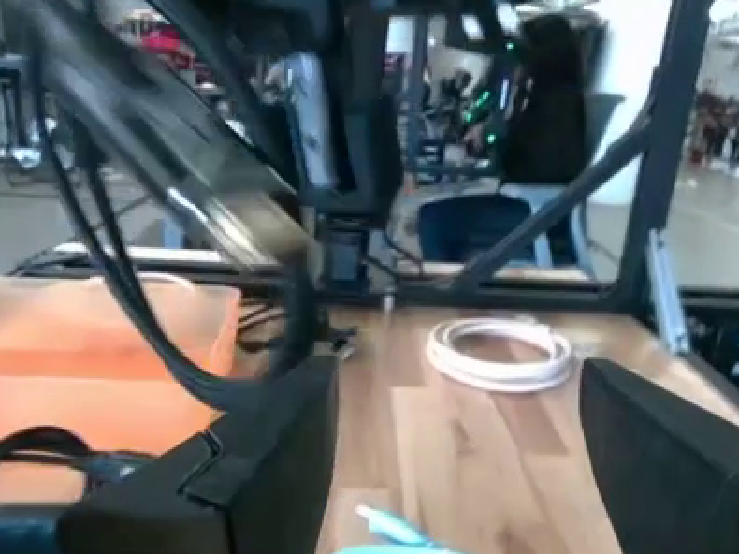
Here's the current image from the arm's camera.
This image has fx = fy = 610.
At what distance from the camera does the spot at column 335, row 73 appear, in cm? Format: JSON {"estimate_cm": 21.1}
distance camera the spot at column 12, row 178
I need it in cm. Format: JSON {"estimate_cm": 482.1}
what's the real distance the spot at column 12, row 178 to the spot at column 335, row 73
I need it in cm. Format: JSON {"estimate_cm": 539.9}
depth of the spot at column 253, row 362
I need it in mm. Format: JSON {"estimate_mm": 579}
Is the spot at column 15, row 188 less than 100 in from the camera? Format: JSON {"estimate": false}
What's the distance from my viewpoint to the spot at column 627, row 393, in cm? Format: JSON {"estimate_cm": 8.7}
